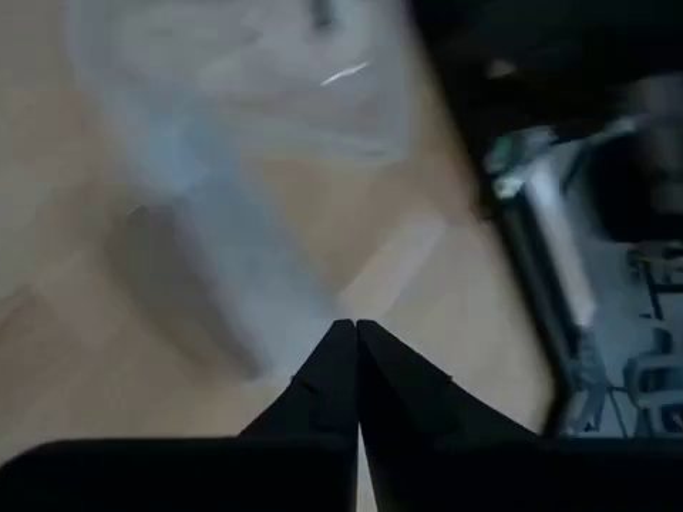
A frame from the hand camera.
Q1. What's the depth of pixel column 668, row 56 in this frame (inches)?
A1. ~5.8 in

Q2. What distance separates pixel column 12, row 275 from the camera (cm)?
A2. ~18.7 cm

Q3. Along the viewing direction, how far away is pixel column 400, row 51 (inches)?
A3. ~15.6 in

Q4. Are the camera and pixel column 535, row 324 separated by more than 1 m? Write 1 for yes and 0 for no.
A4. 0

